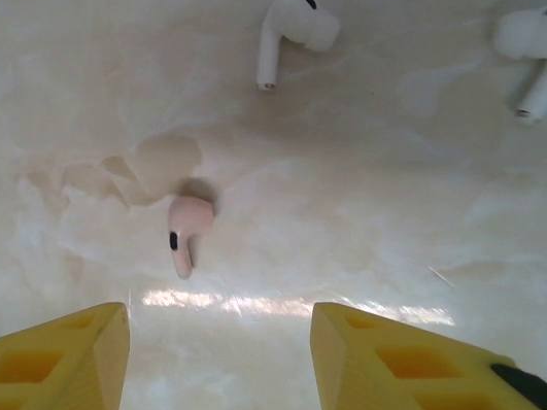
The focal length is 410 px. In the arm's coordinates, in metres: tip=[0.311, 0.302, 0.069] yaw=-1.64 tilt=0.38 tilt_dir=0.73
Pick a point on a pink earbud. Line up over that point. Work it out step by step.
Pink earbud: at (191, 213)
Going straight down, the gripper lands at: (262, 237)
Error right in the picture ≈ -0.024 m
Error up in the picture ≈ 0.010 m
Picture right, in the arm's axes = (cos(yaw), sin(yaw)) = (cos(-1.64), sin(-1.64)) = (-0.069, -0.998)
Picture up, in the arm's axes = (-sin(yaw), cos(yaw)) = (0.998, -0.069)
Move = error right × picture right + error up × picture up = -0.024 × (-0.069, -0.998) + 0.010 × (0.998, -0.069) = (0.012, 0.023) m
Goal = tip + move = (0.311, 0.302) + (0.012, 0.023) = (0.323, 0.325) m
Distance to move = √(0.012² + 0.023²) = 0.026 m
Already lined up (within 0.02 m)? 0.026 ≥ 0.02, so no
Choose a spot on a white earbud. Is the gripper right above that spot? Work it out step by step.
White earbud: at (296, 18)
Going straight down, the gripper lands at: (262, 237)
Error right in the picture ≈ 0.011 m
Error up in the picture ≈ 0.073 m
Picture right, in the arm's axes = (cos(yaw), sin(yaw)) = (cos(-1.64), sin(-1.64)) = (-0.069, -0.998)
Picture up, in the arm's axes = (-sin(yaw), cos(yaw)) = (0.998, -0.069)
Move = error right × picture right + error up × picture up = 0.011 × (-0.069, -0.998) + 0.073 × (0.998, -0.069) = (0.072, -0.016) m
Goal = tip + move = (0.311, 0.302) + (0.072, -0.016) = (0.383, 0.286) m
Distance to move = √(0.072² + (-0.016)²) = 0.074 m
Lined up (within 0.02 m)? 0.074 ≥ 0.02, so no
